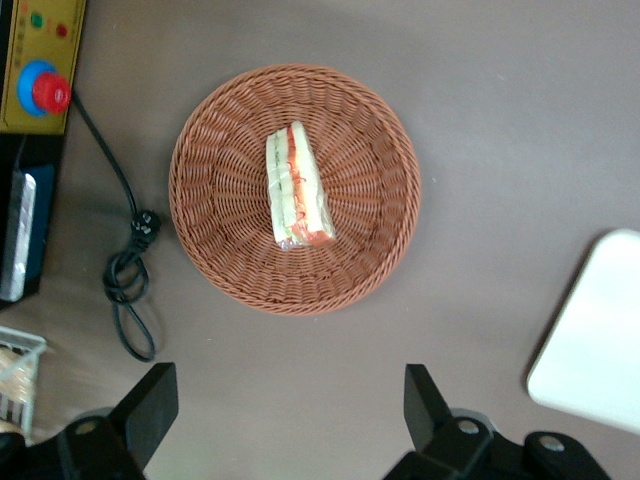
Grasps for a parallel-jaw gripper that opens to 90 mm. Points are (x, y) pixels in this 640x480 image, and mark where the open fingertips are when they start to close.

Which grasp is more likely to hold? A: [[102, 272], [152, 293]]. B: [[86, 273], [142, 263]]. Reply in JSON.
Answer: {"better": "A", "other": "slips"}

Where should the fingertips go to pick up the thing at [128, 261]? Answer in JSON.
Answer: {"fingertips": [[103, 266], [155, 289]]}

